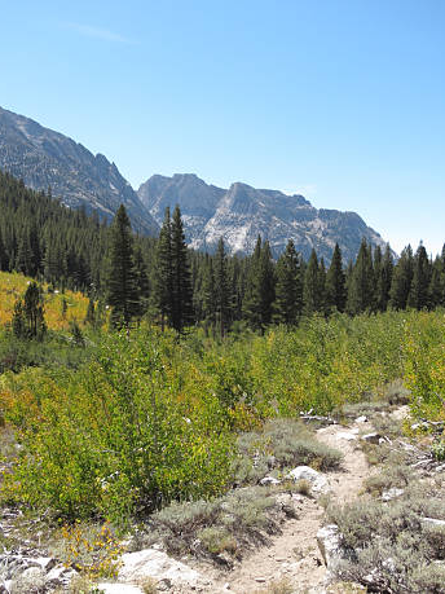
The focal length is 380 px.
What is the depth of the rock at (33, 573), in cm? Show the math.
Edge pixels: (21, 574), (43, 571)
True size ≈ 28.4 cm
Apparent size = √((43 - 21)² + (574 - 571)²) = 22 px
Distance from the camera = focal length × true size / apparent size = 380 × 28.4 / 22 = 490.5 cm
